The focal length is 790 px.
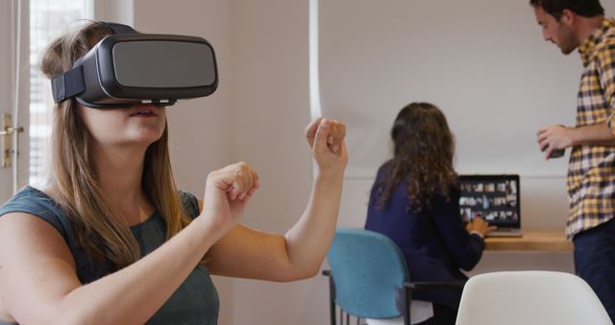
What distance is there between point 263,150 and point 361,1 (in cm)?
83

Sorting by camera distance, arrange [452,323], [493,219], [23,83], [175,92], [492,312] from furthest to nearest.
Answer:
1. [493,219]
2. [452,323]
3. [23,83]
4. [492,312]
5. [175,92]

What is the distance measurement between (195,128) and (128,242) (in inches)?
80.8

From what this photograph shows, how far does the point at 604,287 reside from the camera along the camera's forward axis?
2.18m

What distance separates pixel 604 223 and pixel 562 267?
133 cm

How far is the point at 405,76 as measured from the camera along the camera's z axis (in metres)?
3.56

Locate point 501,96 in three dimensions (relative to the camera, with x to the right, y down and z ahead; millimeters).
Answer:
(849, -289, 3482)

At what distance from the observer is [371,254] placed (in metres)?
2.52

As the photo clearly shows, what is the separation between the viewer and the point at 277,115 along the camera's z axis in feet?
12.3

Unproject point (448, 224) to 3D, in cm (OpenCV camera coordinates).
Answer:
(47, 20, 262)

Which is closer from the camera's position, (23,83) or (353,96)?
(23,83)

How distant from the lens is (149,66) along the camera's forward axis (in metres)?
0.99

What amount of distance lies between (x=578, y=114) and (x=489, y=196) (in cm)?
94

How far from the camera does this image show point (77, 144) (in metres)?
1.15

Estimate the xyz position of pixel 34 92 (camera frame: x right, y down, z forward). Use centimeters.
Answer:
(-76, -19, 220)

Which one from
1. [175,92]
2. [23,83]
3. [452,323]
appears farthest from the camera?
[452,323]

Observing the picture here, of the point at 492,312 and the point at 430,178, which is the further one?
the point at 430,178

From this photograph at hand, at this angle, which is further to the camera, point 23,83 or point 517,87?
point 517,87

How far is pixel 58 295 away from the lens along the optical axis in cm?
94

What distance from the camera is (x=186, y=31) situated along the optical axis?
3.06 metres

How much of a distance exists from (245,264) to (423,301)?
136cm

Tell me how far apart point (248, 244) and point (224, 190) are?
388 millimetres

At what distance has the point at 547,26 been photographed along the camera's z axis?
2.53 meters
